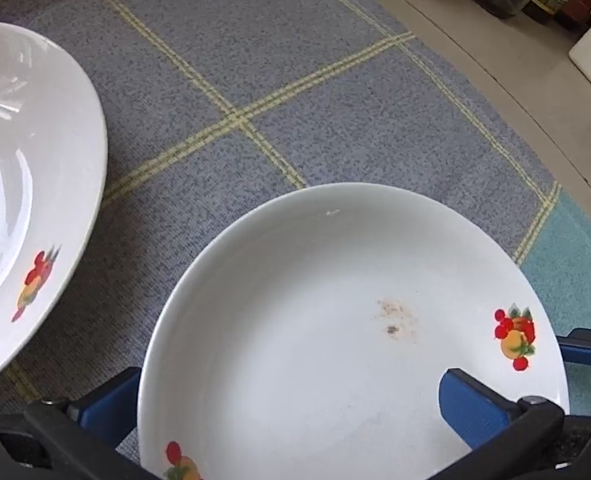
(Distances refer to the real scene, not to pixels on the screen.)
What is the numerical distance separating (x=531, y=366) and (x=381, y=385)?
0.08 metres

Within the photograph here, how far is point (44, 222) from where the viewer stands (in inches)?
5.73

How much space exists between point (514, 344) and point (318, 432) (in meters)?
0.10

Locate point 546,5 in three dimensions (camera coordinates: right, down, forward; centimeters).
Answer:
(29.7, -28.4, 41.1)

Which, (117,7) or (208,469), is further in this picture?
(117,7)

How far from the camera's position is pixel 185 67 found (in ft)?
0.71

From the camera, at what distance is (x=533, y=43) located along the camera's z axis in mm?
399

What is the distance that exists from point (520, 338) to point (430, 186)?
0.307 feet

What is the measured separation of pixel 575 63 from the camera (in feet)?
1.38

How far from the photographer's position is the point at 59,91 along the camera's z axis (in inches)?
6.16

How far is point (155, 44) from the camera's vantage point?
21.7cm

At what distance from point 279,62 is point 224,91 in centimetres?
4.3

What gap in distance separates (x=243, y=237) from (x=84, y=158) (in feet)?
0.21

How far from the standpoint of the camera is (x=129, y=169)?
18.0cm

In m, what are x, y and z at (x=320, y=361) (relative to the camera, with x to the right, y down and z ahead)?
(0.010, 0.047, 0.167)

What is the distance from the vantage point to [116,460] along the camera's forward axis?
69mm

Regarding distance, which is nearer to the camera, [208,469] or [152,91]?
[208,469]

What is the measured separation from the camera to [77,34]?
0.20 m

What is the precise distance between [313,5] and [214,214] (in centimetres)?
18.4

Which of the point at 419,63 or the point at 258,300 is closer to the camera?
the point at 258,300

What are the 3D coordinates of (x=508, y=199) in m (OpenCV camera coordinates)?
(0.133, -0.027, 0.255)

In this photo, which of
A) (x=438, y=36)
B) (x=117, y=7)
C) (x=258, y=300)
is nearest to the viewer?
(x=258, y=300)

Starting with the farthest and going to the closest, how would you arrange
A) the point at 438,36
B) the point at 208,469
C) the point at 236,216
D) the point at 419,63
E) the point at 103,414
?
the point at 438,36
the point at 419,63
the point at 236,216
the point at 208,469
the point at 103,414
